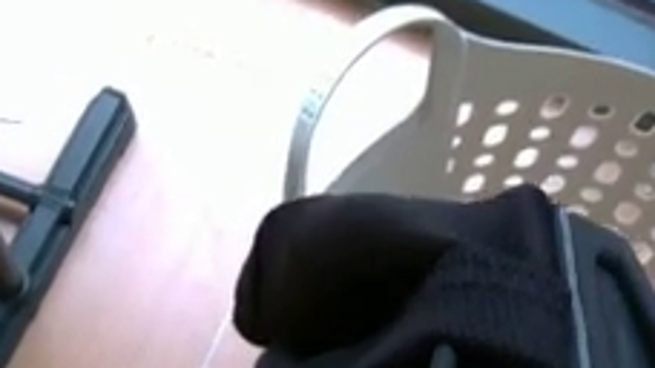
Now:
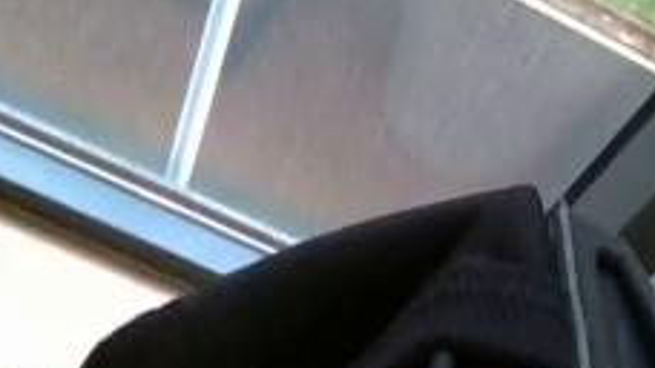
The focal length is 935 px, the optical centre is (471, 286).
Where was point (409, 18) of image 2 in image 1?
out of view
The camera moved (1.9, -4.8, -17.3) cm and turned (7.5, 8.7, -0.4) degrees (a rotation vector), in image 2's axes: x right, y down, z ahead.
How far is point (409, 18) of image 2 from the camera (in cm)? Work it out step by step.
Match in image 1: out of view, so can't triangulate
Depth ~ 96.2 cm
